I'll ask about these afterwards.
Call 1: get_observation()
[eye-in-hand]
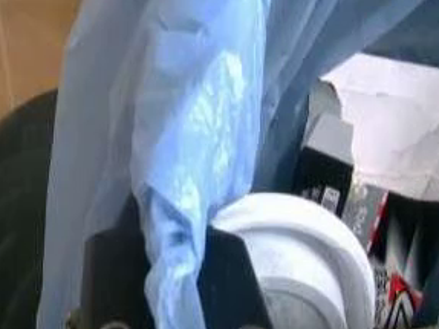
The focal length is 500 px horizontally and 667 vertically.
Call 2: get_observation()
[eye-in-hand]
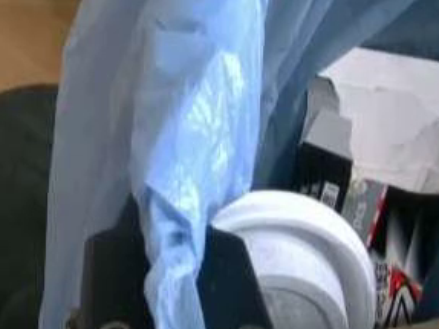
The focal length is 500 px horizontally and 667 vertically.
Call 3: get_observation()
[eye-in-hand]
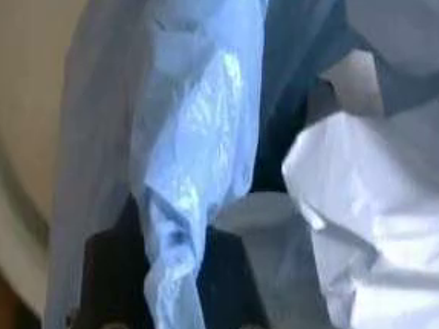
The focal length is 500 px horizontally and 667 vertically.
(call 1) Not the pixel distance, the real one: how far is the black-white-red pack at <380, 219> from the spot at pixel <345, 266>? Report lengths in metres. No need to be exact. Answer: 0.03 meters
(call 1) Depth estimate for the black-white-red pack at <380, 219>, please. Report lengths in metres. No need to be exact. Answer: 0.21 meters
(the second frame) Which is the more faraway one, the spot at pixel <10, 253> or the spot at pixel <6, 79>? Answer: the spot at pixel <6, 79>
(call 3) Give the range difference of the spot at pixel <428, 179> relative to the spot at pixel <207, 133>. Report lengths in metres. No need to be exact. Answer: 0.09 meters
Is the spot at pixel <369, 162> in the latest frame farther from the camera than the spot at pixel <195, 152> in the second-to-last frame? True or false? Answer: true
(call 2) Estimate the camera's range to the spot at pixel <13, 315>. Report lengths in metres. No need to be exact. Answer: 0.41 meters
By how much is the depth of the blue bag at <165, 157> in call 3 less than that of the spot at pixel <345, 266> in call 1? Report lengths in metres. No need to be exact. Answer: 0.07 meters
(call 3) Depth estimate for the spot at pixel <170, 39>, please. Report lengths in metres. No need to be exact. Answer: 0.13 meters
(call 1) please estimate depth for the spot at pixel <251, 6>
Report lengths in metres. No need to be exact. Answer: 0.13 meters
